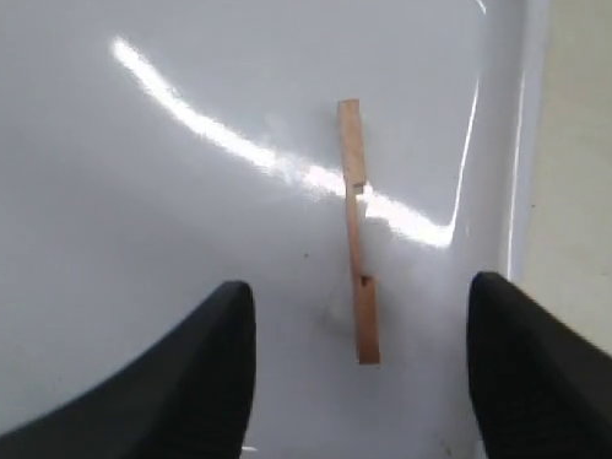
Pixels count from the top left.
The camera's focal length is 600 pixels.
> Okay, pixel (x=130, y=373) versus pixel (x=7, y=273): which one's closer to the camera?
Pixel (x=130, y=373)
> Find the depth of pixel (x=548, y=189). Answer in cm.
20.0 cm
> Say which is more distant from the camera: pixel (x=579, y=151) or pixel (x=492, y=404).
Pixel (x=579, y=151)
> Estimate the distance from the camera to pixel (x=391, y=60). Answer in cm.
19.9 cm
> Estimate the camera's range to pixel (x=162, y=44). Answer in cm.
20.3 cm
